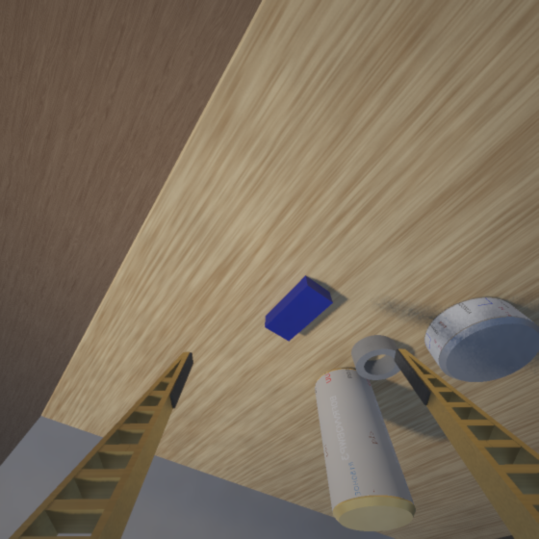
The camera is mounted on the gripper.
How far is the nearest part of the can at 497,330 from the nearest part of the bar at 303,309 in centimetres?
10.9 centimeters
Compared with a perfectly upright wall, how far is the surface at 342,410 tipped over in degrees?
0°
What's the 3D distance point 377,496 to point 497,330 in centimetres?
16.5 centimeters
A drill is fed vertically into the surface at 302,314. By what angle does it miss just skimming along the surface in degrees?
90°
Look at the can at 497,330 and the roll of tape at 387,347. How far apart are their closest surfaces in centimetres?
2.7 centimeters
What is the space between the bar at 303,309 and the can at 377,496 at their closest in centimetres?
7.8 centimeters
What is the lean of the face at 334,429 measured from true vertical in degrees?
0°
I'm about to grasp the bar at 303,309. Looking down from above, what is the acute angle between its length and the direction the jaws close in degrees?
52°
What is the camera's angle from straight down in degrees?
30°
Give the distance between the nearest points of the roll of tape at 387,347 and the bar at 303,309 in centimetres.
7.0 centimeters
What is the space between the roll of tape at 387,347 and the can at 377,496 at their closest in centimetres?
0.7 centimeters
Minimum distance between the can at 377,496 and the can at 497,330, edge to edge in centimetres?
7.3 centimeters
